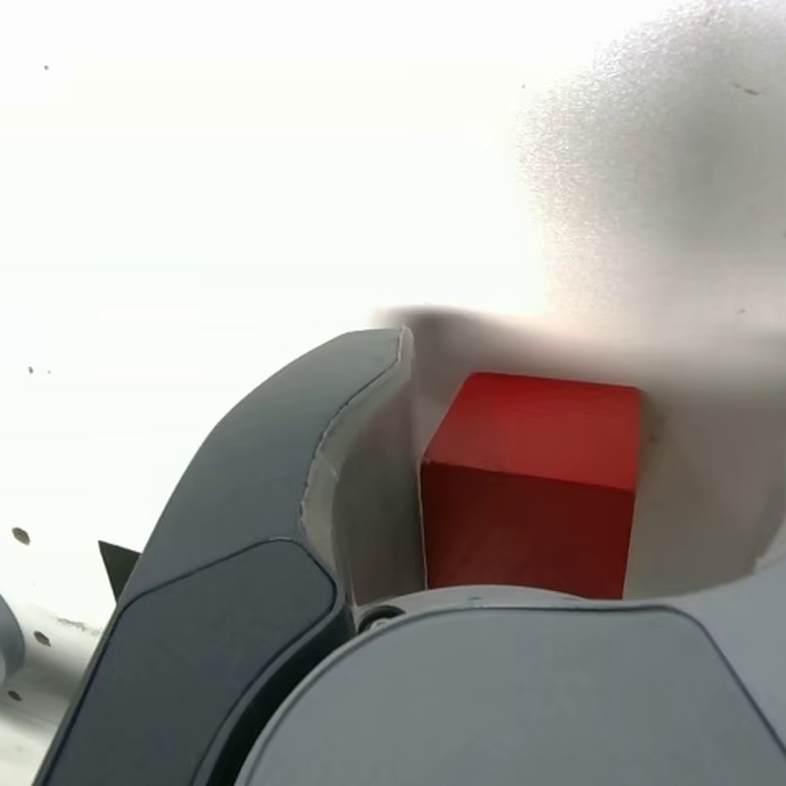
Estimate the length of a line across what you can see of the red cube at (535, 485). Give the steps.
Real size: about 3.9 cm
Edges: (420, 477), (634, 492)
Apparent size = sqrt((634 - 420)^2 + (492 - 477)^2) = 215 px
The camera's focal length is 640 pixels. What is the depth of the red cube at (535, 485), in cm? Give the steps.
Depth = focal length * real size / apparent size = 640 * 3.9 / 215 = 11.6 cm
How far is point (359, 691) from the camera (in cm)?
5.6
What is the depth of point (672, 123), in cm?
11.8
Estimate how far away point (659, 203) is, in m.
0.125
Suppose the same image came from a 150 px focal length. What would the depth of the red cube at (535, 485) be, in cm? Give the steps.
Depth = focal length * real size / apparent size = 150 * 3.9 / 215 = 2.7 cm
